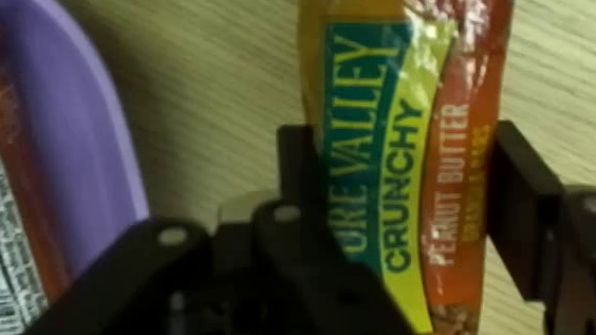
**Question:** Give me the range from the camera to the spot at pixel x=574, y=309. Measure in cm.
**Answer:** About 11.9 cm.

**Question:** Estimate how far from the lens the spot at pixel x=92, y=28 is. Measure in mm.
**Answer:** About 210 mm.

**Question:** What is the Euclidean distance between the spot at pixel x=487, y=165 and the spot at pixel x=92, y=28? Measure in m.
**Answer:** About 0.115 m.

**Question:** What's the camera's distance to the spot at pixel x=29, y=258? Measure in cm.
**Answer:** About 19.8 cm.

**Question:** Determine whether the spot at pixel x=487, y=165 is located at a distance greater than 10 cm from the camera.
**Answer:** Yes.

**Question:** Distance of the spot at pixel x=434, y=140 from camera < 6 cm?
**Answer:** No.

